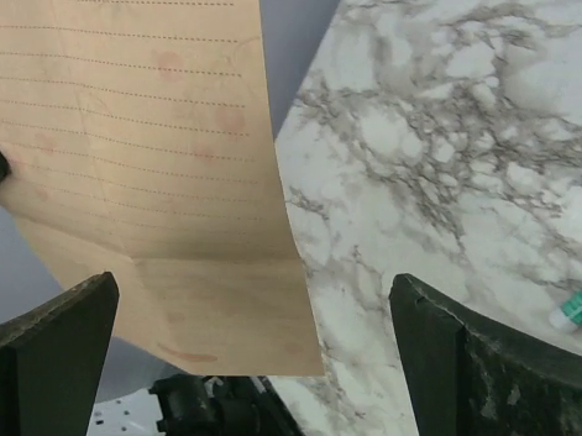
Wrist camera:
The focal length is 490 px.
In this image, the depth of the letter at pixel (131, 131) is roughly 145 millimetres.
Between the letter at pixel (131, 131) and the spot at (575, 266), the distance is 377 millimetres.
From where the picture was taken, the spot at (539, 255) is about 417 millimetres away.
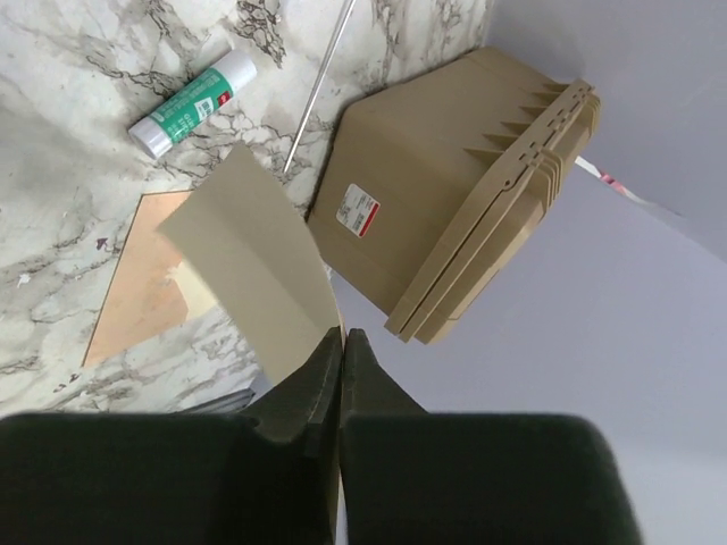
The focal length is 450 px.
In this image, the depth of the thin metal rod at pixel (318, 85) is roughly 373 millimetres.
Between the green glue stick at pixel (193, 100) and the thin metal rod at pixel (318, 85), the distance is 152 millimetres.
From where the picture was taken, the sheet at pixel (256, 278) is about 181 millimetres away.
